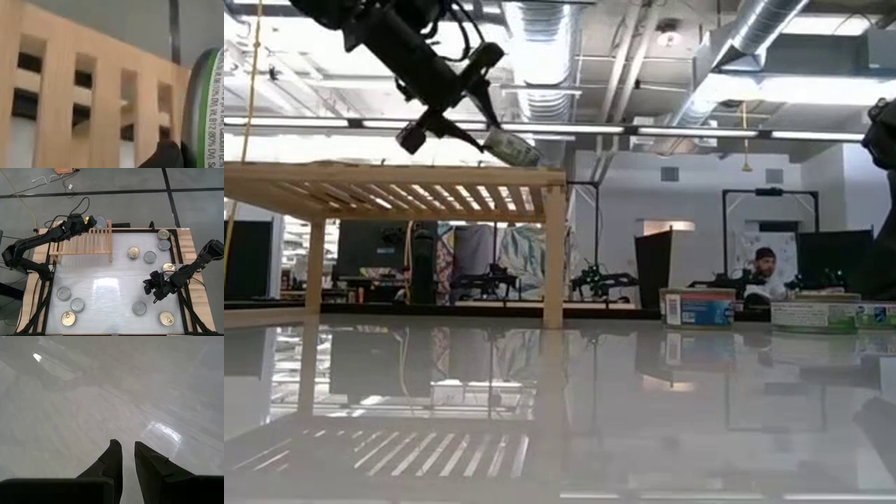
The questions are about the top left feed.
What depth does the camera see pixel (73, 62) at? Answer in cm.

19.1

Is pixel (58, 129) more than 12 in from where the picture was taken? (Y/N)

N

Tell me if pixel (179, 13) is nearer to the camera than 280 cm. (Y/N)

Y

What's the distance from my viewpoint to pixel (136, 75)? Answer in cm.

21.3

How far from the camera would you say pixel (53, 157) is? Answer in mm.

166

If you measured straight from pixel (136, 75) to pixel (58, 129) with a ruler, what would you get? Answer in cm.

6.1

